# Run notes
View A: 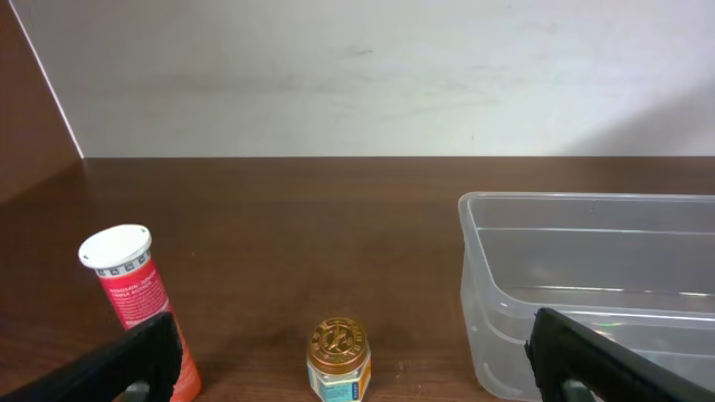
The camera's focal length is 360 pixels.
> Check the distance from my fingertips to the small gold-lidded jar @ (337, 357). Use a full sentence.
The distance from the fingertips to the small gold-lidded jar @ (337, 357) is 15.4cm.
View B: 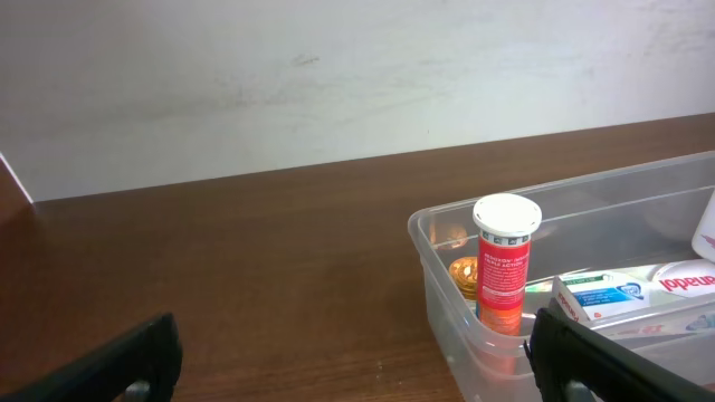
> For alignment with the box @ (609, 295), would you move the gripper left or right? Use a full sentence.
To reach the box @ (609, 295), the hand has to go right.
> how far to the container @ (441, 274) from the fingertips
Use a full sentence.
Measured at the fingertips, my distance to the container @ (441, 274) is 14.1cm.
